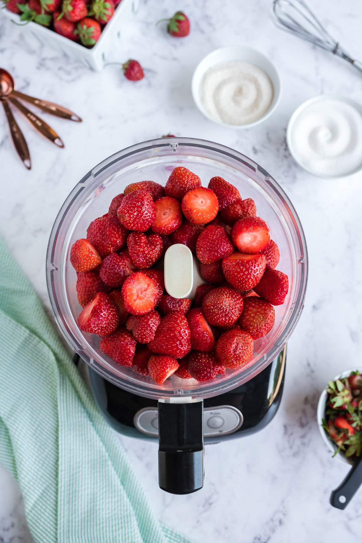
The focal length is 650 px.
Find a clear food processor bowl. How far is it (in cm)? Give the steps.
Pixel: (159, 170)
Endpoints: (49, 285), (298, 220)
Apparent span = √((298 − 49)² + (285 − 220)²) = 257 px
Physical span ≈ 22.0 cm
Distance = focal length × physical span / apparent span = 650 × 22.0 / 257 = 55.6 cm
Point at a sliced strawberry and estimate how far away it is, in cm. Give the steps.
Pixel: (99, 316)
Endpoints: (90, 333), (108, 296)
Apparent span = √((108 − 90)² + (333 − 296)²) = 41 px
Physical span ≈ 3.2 cm
Distance = focal length × physical span / apparent span = 650 × 3.2 / 41 = 50.7 cm
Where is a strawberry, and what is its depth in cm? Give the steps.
Pixel: (172, 336)
Endpoints: (166, 354), (180, 312)
Apparent span = √((180 − 166)² + (354 − 312)²) = 44 px
Physical span ≈ 3.3 cm
Distance = focal length × physical span / apparent span = 650 × 3.3 / 44 = 48.8 cm
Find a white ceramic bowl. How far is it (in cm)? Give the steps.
Pixel: (246, 58)
Endpoints: (194, 74), (279, 81)
Apparent span = √((279 − 194)² + (81 − 74)²) = 85 px
Physical span ≈ 8.9 cm
Distance = focal length × physical span / apparent span = 650 × 8.9 / 85 = 68.1 cm
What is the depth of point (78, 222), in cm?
57.5
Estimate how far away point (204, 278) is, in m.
0.523
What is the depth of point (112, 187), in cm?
58.1
